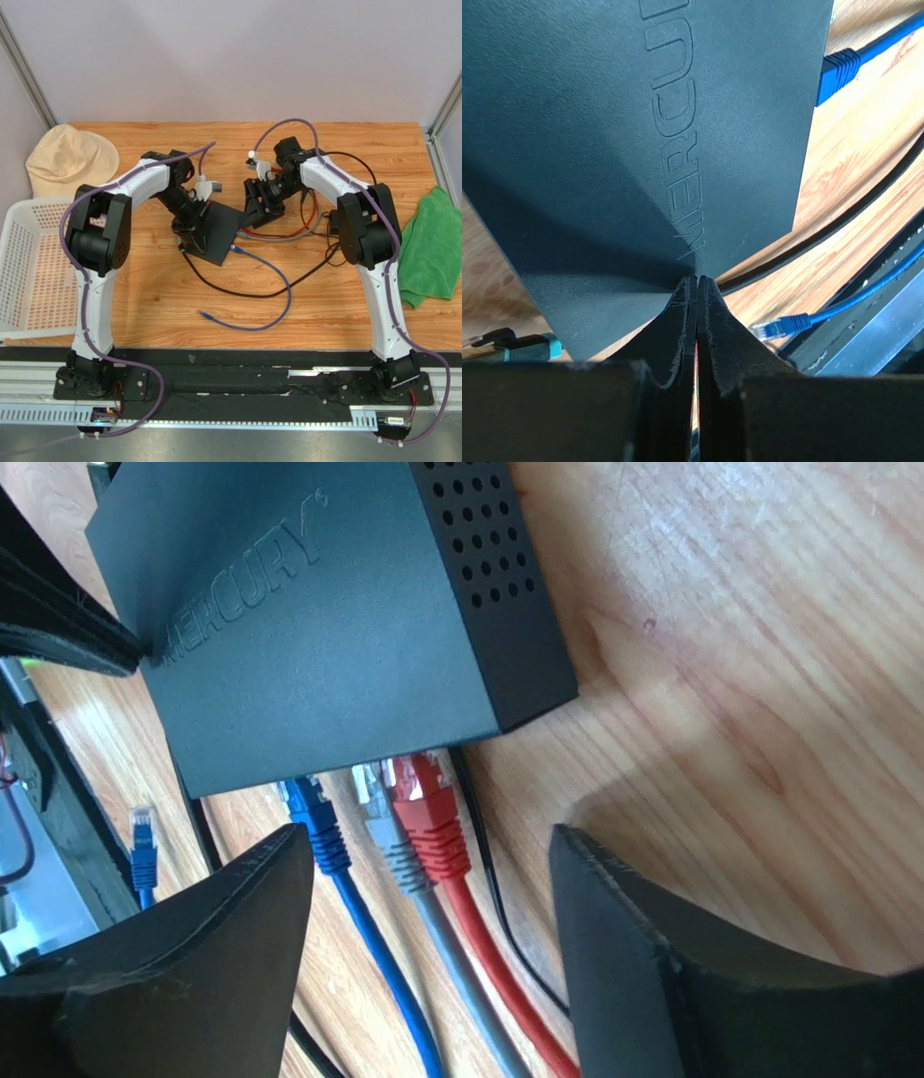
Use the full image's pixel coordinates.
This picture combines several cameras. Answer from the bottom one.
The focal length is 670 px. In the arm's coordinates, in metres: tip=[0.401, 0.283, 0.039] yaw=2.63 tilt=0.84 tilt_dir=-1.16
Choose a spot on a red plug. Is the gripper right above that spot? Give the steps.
Red plug: pixel (428, 808)
Spot straight below the gripper: (449, 828)
Error right in the picture ≈ -0.003 m
Error up in the picture ≈ 0.004 m
Picture right, in the arm's axes = (cos(yaw), sin(yaw)) = (cos(2.63), sin(2.63)) = (-0.872, 0.490)
Picture up, in the arm's axes = (-sin(yaw), cos(yaw)) = (-0.490, -0.872)
Move = error right · picture right + error up · picture up = -0.003 · (-0.872, 0.490) + 0.004 · (-0.490, -0.872) = (0.001, -0.005) m
Goal = tip + move = (0.401, 0.283) + (0.001, -0.005) = (0.402, 0.278) m
Distance to move = √(0.001² + (-0.005)²) = 0.005 m
Lined up (within 0.02 m)? 0.005 < 0.02, so yes
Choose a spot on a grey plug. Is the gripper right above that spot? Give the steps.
Grey plug: pixel (379, 808)
Spot straight below the gripper: (449, 828)
Error right in the picture ≈ -0.019 m
Error up in the picture ≈ 0.000 m
Picture right, in the arm's axes = (cos(yaw), sin(yaw)) = (cos(2.63), sin(2.63)) = (-0.872, 0.490)
Picture up, in the arm's axes = (-sin(yaw), cos(yaw)) = (-0.490, -0.872)
Move = error right · picture right + error up · picture up = -0.019 · (-0.872, 0.490) + 0.000 · (-0.490, -0.872) = (0.017, -0.009) m
Goal = tip + move = (0.401, 0.283) + (0.017, -0.009) = (0.418, 0.274) m
Distance to move = √(0.017² + (-0.009)²) = 0.019 m
Lined up (within 0.02 m)? 0.019 < 0.02, so yes
